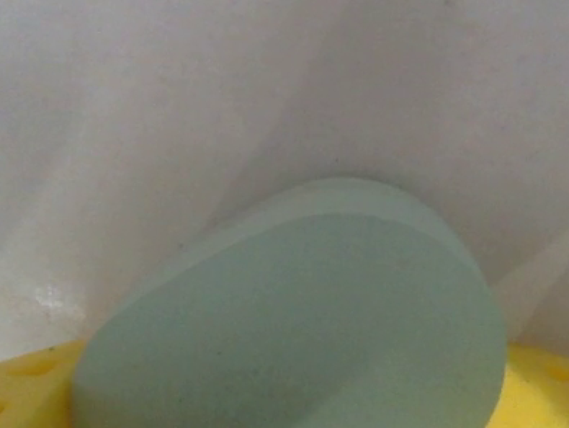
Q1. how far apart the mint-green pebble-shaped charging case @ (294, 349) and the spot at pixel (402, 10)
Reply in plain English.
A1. Around 49mm.

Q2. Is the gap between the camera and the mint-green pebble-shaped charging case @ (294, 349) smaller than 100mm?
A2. Yes

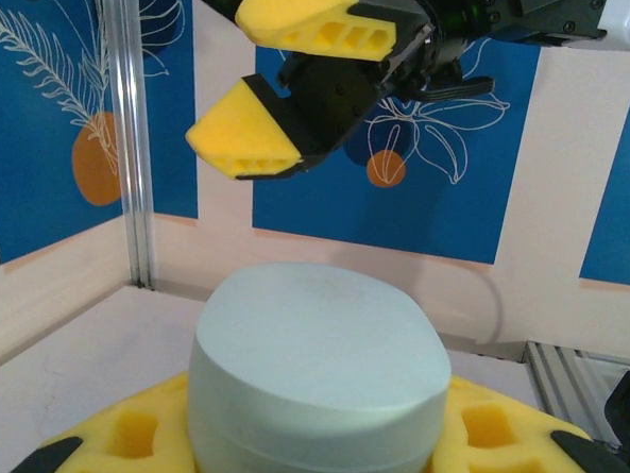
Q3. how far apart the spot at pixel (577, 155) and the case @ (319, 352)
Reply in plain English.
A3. Around 662mm.

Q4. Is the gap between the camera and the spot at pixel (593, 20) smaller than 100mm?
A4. No

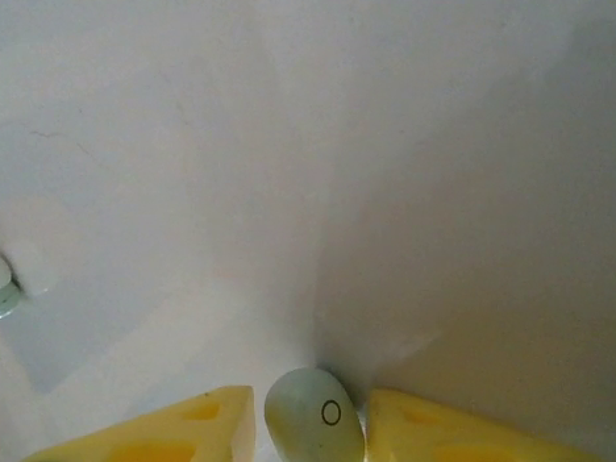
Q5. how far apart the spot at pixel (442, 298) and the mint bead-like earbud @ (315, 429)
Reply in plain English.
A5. Around 34mm.

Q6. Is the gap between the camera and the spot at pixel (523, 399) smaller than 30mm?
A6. No

